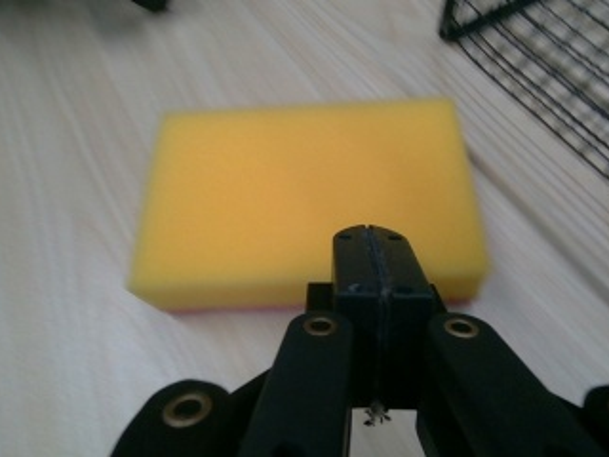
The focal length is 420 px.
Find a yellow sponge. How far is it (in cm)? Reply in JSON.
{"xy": [273, 176], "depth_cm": 13.9}
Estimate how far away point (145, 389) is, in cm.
13.8
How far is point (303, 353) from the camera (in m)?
0.06
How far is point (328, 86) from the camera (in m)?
0.20
